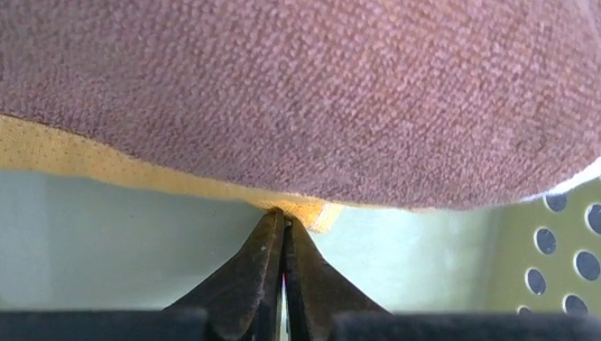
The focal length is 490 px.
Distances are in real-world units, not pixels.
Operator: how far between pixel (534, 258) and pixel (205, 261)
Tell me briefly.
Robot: About 10.0 centimeters, straight-line.
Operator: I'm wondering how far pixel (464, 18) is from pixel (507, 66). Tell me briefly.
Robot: About 1.1 centimeters, straight-line.
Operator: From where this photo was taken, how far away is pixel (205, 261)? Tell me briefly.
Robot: Somewhere near 14.7 centimeters.
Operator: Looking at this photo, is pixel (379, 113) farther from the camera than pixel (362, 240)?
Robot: no
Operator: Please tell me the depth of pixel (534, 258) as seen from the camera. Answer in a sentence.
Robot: Its depth is about 15.0 centimeters.
